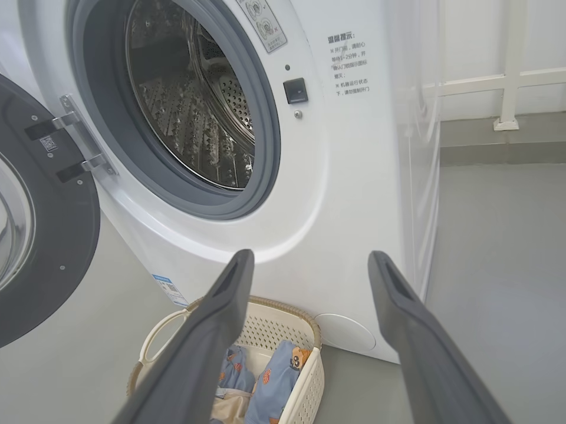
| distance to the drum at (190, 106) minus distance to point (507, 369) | 33.8 cm |
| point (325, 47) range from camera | 24.7 cm |
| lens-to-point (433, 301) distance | 57.2 cm |
